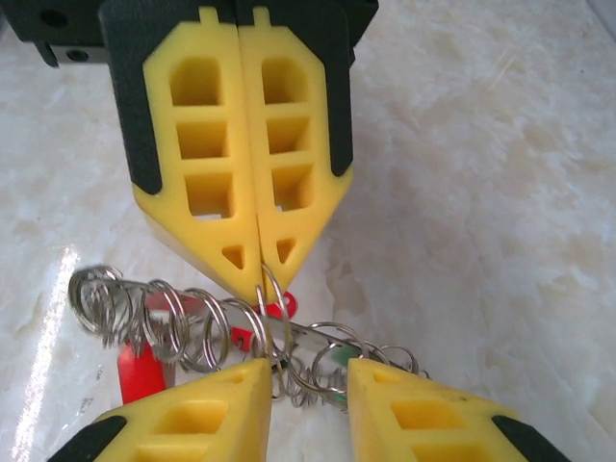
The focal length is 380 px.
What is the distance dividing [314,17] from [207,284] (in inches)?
7.61

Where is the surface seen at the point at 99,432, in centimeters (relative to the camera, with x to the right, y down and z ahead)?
(-3.4, 3.2, 6.0)

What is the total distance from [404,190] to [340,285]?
0.107 meters

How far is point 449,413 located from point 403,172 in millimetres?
280

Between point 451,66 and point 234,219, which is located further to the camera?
point 451,66

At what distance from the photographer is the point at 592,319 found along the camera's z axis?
0.291 metres

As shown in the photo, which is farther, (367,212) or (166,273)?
(367,212)

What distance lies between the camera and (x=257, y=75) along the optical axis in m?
0.083

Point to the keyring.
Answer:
[207, 327]

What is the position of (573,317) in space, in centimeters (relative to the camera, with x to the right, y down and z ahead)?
(20.4, 6.3, 28.9)

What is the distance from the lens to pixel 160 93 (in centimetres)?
7.8

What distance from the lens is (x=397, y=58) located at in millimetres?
406

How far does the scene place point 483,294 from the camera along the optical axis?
0.932 feet

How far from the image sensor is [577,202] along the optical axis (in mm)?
350

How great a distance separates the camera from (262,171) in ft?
0.288

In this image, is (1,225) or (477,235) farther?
(477,235)

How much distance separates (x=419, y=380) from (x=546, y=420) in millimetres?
235

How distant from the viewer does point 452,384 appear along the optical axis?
247 mm
